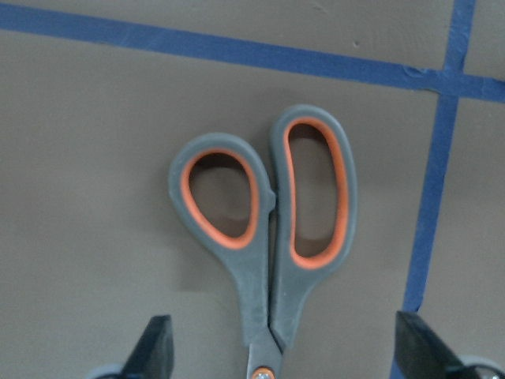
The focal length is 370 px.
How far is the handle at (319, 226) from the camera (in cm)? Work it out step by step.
Physical span ≈ 3.6 cm
Edge pixels: (276, 226), (355, 227)
Span in pixels = √((355 − 276)² + (227 − 226)²) = 79 px
Distance = focal length × physical span ÷ span in pixels = 370 × 3.6 ÷ 79 = 16.9 cm
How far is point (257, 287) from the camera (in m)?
0.164
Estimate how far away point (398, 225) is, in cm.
17.2
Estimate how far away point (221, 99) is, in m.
0.156
